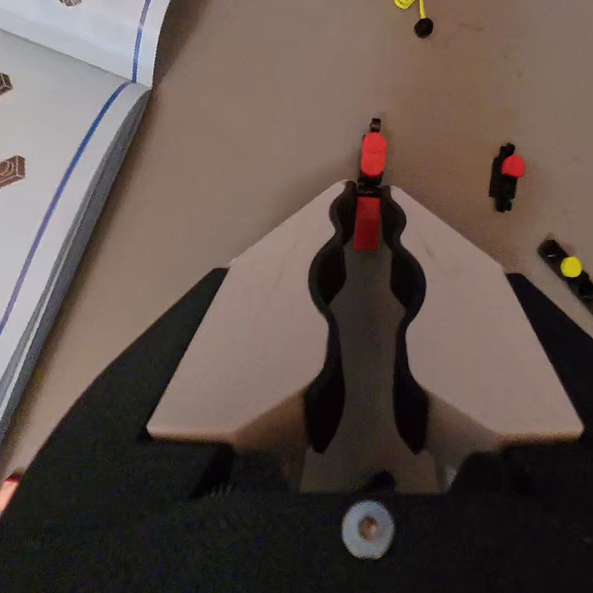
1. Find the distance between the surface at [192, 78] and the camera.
14.4 cm
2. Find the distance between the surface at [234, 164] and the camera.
14.7 cm
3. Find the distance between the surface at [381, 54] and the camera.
15.1 cm
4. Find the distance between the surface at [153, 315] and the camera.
14.6 cm
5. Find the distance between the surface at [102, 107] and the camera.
12.9 cm
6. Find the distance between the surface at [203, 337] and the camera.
8.6 cm
